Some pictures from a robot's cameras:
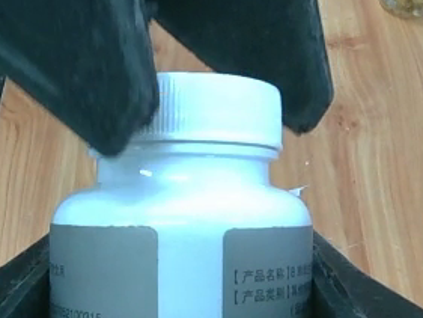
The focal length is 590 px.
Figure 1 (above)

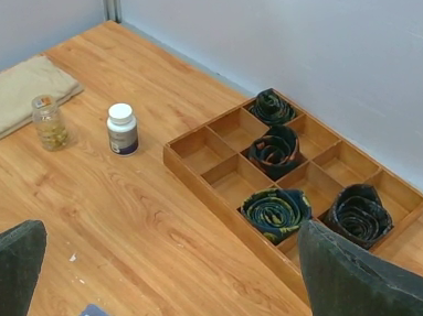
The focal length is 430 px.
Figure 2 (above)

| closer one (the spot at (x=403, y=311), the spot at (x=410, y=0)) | spot at (x=403, y=311) |
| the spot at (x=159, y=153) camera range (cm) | 77 |
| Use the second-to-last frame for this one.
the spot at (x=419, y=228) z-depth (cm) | 42 |
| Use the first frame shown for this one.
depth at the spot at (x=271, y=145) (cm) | 10 |
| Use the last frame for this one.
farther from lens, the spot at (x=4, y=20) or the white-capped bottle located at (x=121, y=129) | spot at (x=4, y=20) |
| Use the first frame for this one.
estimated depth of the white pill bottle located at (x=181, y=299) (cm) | 9 |
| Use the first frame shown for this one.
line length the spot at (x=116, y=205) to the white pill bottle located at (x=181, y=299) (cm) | 2 |
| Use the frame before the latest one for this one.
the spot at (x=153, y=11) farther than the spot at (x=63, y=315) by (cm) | 7 |
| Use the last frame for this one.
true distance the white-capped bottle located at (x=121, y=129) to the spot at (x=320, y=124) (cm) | 35 |
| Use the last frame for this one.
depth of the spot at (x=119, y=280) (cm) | 60 |
